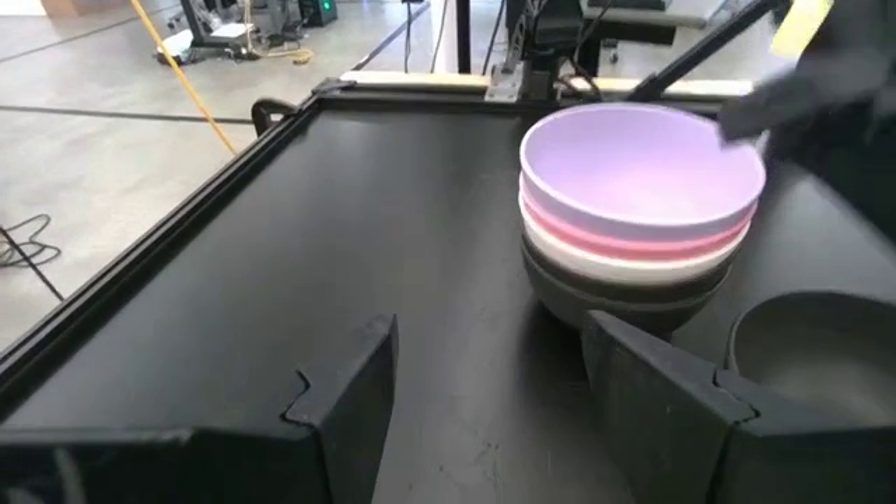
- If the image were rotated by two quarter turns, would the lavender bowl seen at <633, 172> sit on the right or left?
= left
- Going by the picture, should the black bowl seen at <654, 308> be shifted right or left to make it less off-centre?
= left
